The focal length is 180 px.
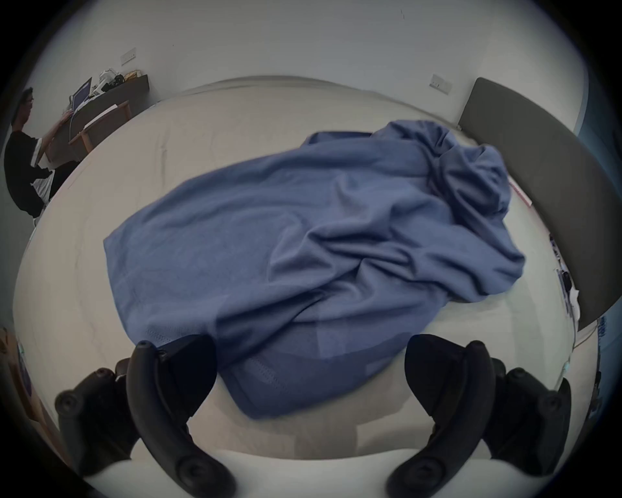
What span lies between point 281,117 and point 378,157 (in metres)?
0.243

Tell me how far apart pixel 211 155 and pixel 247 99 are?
0.394m

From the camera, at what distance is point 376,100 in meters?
0.631

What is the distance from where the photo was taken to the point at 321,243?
15.1 centimetres

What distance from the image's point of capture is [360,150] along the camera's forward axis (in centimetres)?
19.0

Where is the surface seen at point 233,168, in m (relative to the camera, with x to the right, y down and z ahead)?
(-0.082, -0.086, 0.170)

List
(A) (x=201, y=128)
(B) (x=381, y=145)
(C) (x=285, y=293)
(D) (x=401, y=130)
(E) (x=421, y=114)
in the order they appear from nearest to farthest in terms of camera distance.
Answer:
1. (C) (x=285, y=293)
2. (B) (x=381, y=145)
3. (D) (x=401, y=130)
4. (A) (x=201, y=128)
5. (E) (x=421, y=114)

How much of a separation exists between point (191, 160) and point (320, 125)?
239 mm

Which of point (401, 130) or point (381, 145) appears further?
point (401, 130)

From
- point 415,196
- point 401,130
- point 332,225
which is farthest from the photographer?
point 401,130

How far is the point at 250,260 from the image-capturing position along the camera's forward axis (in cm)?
15.2

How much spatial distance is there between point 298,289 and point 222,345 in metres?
0.069

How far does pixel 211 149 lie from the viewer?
0.219 m

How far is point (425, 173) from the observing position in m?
0.205

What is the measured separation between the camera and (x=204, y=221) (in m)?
0.171

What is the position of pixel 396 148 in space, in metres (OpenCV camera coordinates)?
(0.112, -0.133, 0.202)

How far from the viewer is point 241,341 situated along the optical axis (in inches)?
4.47

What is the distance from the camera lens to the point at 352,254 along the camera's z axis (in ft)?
0.497

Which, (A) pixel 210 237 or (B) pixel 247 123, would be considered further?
(B) pixel 247 123

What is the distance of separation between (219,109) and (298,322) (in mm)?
534

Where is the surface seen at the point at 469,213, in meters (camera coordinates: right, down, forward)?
(0.179, -0.041, 0.154)

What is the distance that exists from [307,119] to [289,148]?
15.6 centimetres

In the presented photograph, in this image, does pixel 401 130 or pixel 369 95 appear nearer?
pixel 401 130
